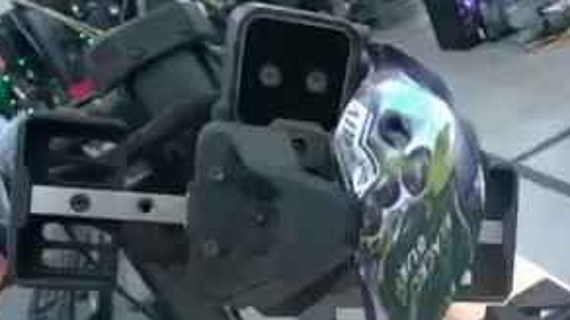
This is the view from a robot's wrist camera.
Need the farther of the surface at (264,186) and the surface at (194,114) from the camera. Tell me briefly.
Farther: the surface at (194,114)

Is the surface at (299,258) farther from the camera than the surface at (498,293), or is it the other way around? Tell me briefly.
Probably the surface at (498,293).

Could you work out the distance between the surface at (194,114) and the surface at (295,180)? Tell me briefly.
Somewhere around 11.8 centimetres.

From the camera's viewpoint, is the surface at (475,84) closer in than the surface at (295,180)? Write 1 for yes and 0 for no.
0

how far is it the surface at (264,186) to the surface at (248,12)
Tell me briefly.
I get 7.8 centimetres.

How far is the surface at (248,12) from me, looking through this camera? Tell me briefly.
I'd estimate 24.6 centimetres.

Work out how far the surface at (475,84) is from the surface at (299,258). Tell me briefly.
Looks like 448.4 centimetres.

